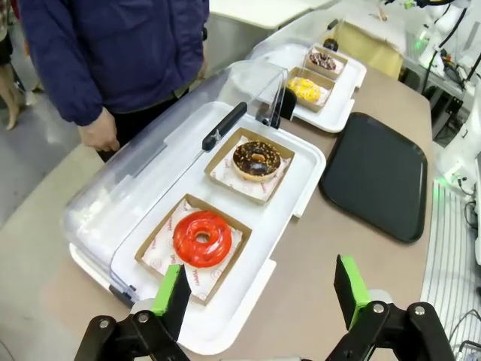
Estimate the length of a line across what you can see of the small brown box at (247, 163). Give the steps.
True size ≈ 13.6 cm
Edge pixels: (219, 149), (282, 181)
Size in the image = √((282 - 219)² + (181 - 149)²) = 71 px
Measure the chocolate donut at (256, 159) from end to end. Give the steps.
True size ≈ 9.2 cm
Edge pixels: (232, 156), (280, 165)
Size in the image = √((280 - 232)² + (165 - 156)²) = 49 px
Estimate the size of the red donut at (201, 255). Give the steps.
True size ≈ 8.7 cm
Edge pixels: (173, 239), (231, 239)
Size in the image = 231 - 173 = 58 px
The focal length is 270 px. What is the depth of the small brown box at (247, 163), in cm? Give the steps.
Depth = focal length × true size / size in the image = 270 × 13.6 / 71 = 51.7 cm
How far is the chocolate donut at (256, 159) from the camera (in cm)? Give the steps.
Depth = focal length × true size / size in the image = 270 × 9.2 / 49 = 50.7 cm
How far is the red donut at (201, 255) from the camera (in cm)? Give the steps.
Depth = focal length × true size / size in the image = 270 × 8.7 / 58 = 40.5 cm
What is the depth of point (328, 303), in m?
0.400
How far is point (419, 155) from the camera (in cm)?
65.1
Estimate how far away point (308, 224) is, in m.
0.485
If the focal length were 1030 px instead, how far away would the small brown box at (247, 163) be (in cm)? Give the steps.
Depth = focal length × true size / size in the image = 1030 × 13.6 / 71 = 197.3 cm
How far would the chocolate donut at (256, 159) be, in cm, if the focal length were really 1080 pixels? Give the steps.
Depth = focal length × true size / size in the image = 1080 × 9.2 / 49 = 202.8 cm
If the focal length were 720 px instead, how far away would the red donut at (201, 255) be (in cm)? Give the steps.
Depth = focal length × true size / size in the image = 720 × 8.7 / 58 = 108.0 cm
